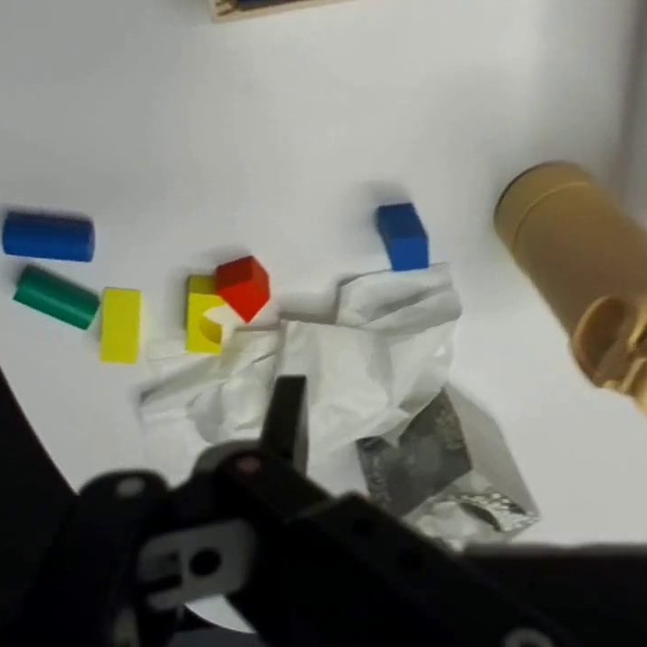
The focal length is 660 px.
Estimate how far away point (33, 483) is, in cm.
168.5
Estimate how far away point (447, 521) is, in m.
0.636
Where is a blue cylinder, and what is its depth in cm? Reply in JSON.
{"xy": [40, 234], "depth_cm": 50.2}
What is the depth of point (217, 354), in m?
0.619
